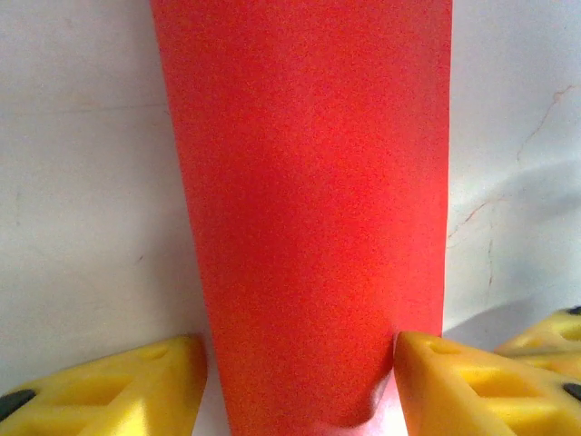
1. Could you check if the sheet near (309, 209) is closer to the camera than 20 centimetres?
yes
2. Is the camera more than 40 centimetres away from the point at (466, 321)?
no
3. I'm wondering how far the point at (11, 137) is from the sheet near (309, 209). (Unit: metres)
Close to 0.059 metres.
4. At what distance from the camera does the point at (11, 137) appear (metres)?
About 0.065 metres.
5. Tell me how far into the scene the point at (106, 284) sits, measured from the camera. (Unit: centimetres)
Estimated at 7.8 centimetres.
